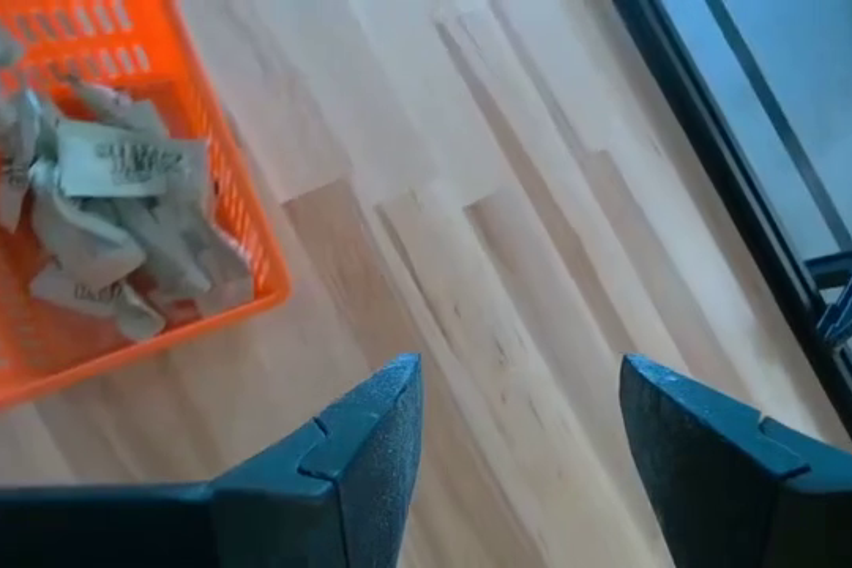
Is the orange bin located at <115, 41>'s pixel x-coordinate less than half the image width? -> yes
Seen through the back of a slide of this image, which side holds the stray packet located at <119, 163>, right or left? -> right
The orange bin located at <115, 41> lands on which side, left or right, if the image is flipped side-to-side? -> right
